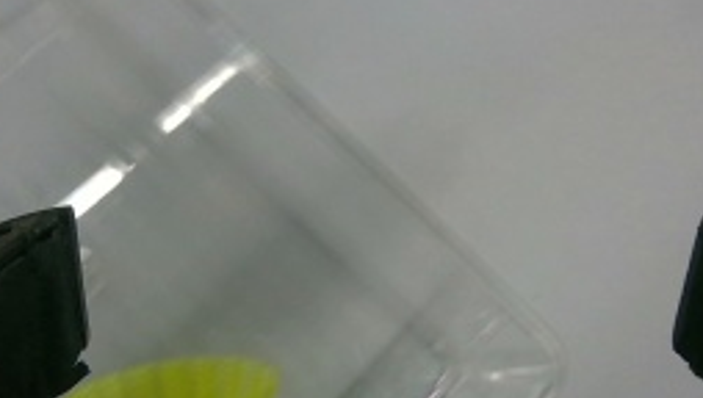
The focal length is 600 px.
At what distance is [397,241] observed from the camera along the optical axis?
0.24 metres

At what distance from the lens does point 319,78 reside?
0.26m

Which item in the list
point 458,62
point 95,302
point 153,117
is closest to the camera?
point 95,302

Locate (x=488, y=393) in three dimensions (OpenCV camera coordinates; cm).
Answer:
(5.3, 7.6, 23.4)

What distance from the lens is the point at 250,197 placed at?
23.7 cm

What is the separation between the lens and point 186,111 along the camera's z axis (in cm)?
24.1

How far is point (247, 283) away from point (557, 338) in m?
0.13

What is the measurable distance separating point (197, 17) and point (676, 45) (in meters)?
0.22

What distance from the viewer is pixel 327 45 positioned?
25.9 centimetres

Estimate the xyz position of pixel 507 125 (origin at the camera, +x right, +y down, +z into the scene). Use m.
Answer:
(0.067, -0.032, 0.264)

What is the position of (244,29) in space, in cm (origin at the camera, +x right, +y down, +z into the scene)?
(-4.6, -7.2, 25.4)

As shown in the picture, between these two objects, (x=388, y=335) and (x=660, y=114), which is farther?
(x=660, y=114)

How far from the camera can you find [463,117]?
10.29 inches

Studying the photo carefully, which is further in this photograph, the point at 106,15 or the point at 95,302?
the point at 106,15

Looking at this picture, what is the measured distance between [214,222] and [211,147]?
3.1 cm

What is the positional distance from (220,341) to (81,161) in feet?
0.29

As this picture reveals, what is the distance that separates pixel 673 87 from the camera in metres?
0.28

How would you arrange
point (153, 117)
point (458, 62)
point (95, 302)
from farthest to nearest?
point (458, 62)
point (153, 117)
point (95, 302)

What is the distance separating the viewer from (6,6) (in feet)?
0.78

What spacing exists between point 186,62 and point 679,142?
0.722 feet

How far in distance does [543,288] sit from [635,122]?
0.296ft

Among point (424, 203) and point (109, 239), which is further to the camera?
point (424, 203)

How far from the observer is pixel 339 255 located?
0.24m
